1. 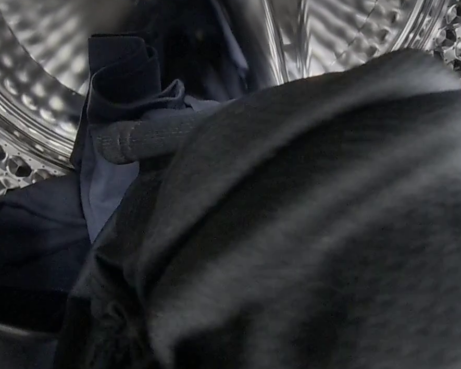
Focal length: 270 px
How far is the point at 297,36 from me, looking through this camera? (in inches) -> 8.2 inches
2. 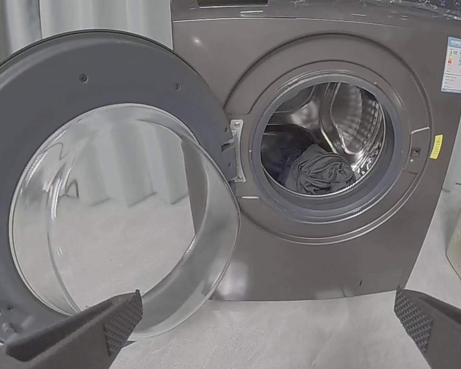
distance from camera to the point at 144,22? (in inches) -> 35.1 inches
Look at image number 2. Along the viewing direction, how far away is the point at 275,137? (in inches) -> 32.6 inches
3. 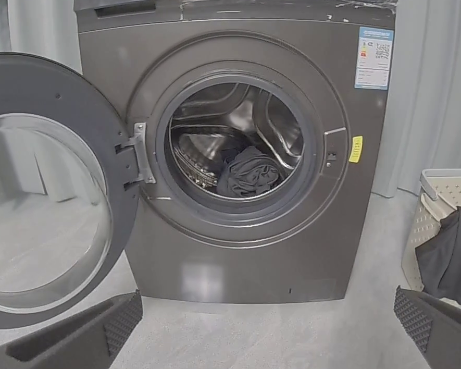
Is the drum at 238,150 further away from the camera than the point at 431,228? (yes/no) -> Yes
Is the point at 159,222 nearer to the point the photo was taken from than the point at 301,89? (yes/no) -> No
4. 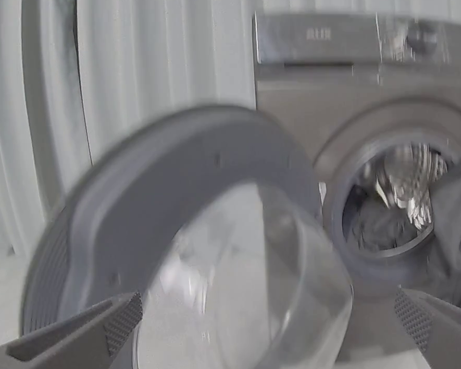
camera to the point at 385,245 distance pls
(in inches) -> 24.7 inches
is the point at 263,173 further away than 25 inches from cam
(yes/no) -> No
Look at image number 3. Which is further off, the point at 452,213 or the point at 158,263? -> The point at 158,263
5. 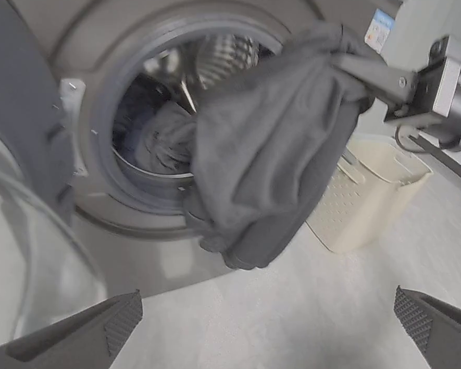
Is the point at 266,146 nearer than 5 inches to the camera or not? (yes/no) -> No
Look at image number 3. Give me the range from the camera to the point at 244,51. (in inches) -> 17.2 inches
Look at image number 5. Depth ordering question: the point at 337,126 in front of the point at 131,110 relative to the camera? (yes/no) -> Yes
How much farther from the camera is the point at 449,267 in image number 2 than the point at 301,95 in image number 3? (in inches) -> 10.9 inches
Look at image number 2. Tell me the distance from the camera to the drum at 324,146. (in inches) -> 31.2 inches
